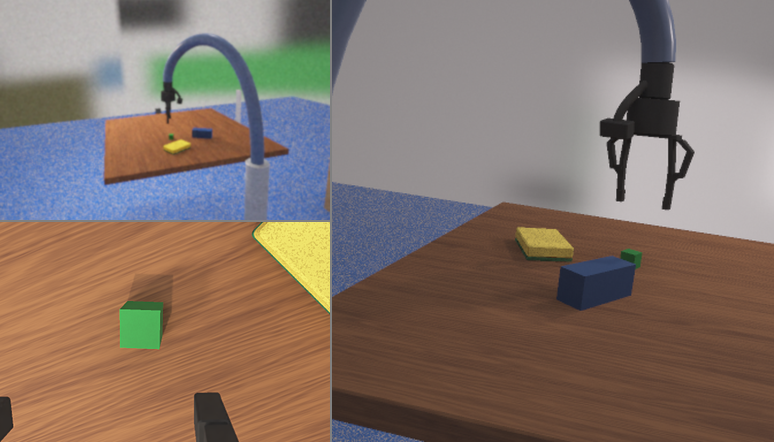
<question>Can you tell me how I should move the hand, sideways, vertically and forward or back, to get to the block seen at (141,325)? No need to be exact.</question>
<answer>right 0.01 metres, then up 0.01 metres, then forward 0.08 metres</answer>
